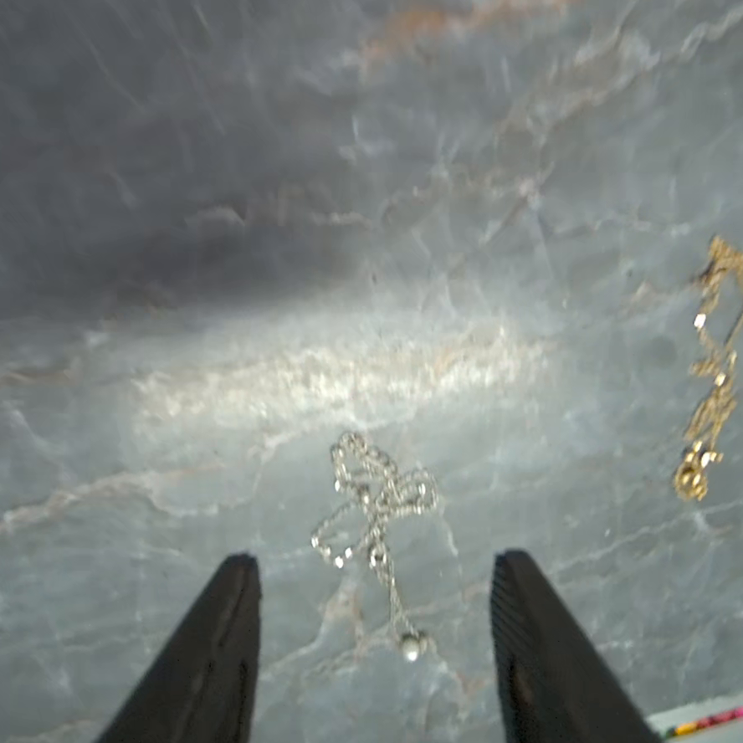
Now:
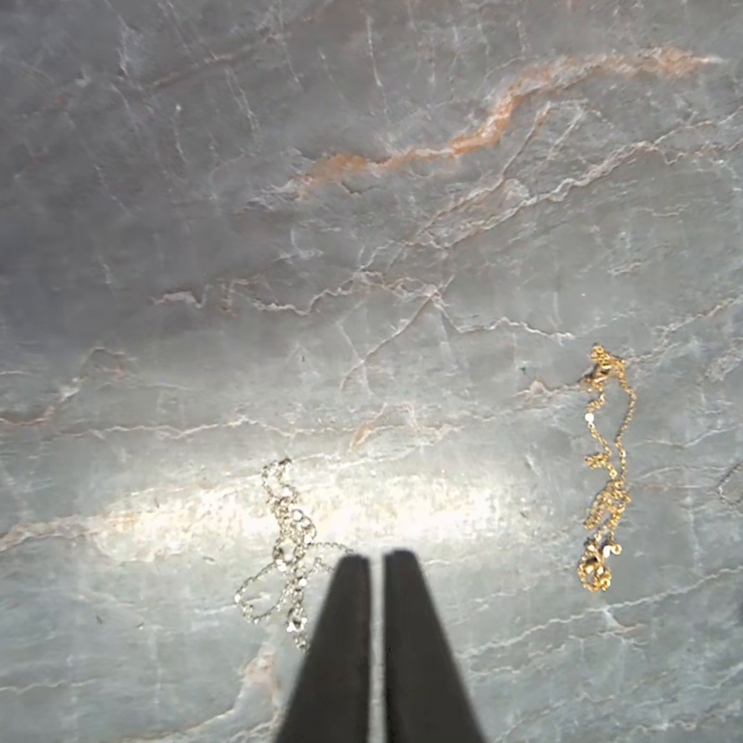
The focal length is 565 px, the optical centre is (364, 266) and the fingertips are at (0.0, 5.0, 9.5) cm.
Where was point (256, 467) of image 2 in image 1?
[326, 406]
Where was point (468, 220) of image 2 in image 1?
[575, 92]
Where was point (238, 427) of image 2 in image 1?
[301, 363]
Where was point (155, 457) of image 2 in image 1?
[208, 404]
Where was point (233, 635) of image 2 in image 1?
[311, 575]
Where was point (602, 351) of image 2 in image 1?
[721, 244]
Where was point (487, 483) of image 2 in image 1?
[582, 401]
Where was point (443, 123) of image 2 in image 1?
out of view
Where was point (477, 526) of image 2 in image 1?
[569, 446]
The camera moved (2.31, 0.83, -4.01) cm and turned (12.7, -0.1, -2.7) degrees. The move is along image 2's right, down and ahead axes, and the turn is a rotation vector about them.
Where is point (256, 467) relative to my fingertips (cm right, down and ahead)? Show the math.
Match in image 1: (326, 406)
Lens distortion: small
Without the rotation = (326, 406) rotated by (-12.7, 0.1, 2.7) degrees = (314, 547)
Parallax in y = 547 - 467 = 80 px
Pixels from centre = 547 - 266 = 281 px
Depth = (focal length * move down - pixels from centre * move ahead) / parallax = (565 * 0.83 - 281 * (-4.01)) / 80 = (468.95 - (-1126.81)) / 80 = 1595.76 / 80 = 19.9 cm
Right of the camera: about -3.8 cm
Down from the camera: about 6.7 cm
Offset = (right, down, depth) - fingertips = (-3.8, 6.7, 19.9) - (0.0, 5.0, 9.5) = (-3.8, 1.7, 10.4) cm
If I closed now, would that point be between the fingertips? no
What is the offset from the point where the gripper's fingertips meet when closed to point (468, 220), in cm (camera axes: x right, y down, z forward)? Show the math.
Match in image 1: (575, 92)
Lens distortion: small
Without the rotation = (575, 92) rotated by (-12.7, 0.1, 2.7) degrees = (573, 232)
Parallax in x = 573 - 468 = 105 px
Pixels from centre = 573 - 364 = 209 px
Depth = (focal length * move right - pixels from centre * move ahead) / parallax = (565 * 2.31 - 209 * (-4.01)) / 105 = (1305.15 - (-838.09)) / 105 = 2143.24 / 105 = 20.4 cm
Right of the camera: about 3.8 cm
Down from the camera: about -1.5 cm
Offset = (right, down, depth) - fingertips = (3.8, -1.5, 20.4) - (0.0, 5.0, 9.5) = (3.8, -6.5, 10.9) cm
If I closed now, would that point be between the fingertips? no
